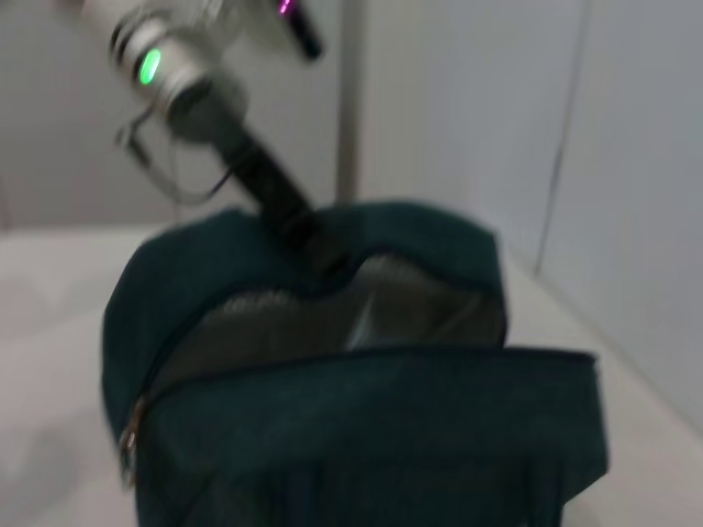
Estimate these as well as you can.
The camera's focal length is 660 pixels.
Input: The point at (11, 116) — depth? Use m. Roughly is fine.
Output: Approx. 1.33 m.
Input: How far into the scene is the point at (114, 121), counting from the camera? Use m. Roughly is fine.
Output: Approx. 1.41 m.
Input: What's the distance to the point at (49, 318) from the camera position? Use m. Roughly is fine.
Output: Approx. 0.62 m.
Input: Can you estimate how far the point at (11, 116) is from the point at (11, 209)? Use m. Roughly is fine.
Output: Approx. 0.20 m.
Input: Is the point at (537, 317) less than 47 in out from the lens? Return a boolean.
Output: True
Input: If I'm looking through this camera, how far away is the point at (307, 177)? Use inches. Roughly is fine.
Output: Approx. 58 in.
